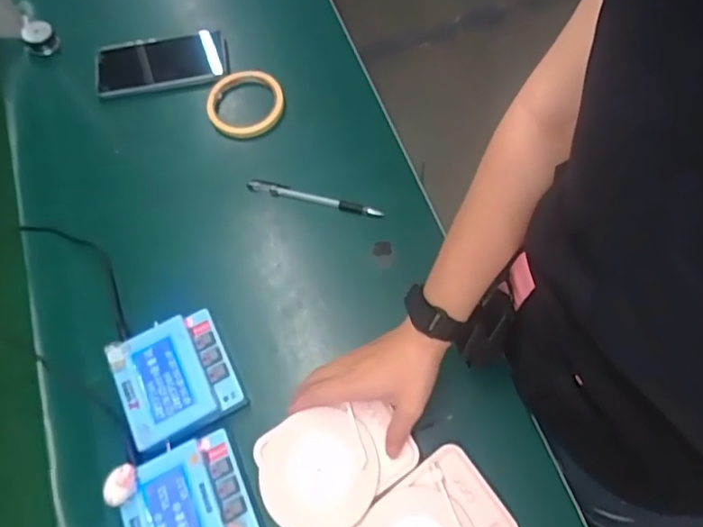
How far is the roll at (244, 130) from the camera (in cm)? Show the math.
Edge pixels: (206, 104), (285, 104)
Actual span ≈ 10.0 cm
Apparent span = 285 − 206 = 79 px
Focal length ≈ 600 px
Distance = focal length × actual span / apparent span = 600 × 10.0 / 79 = 75.9 cm
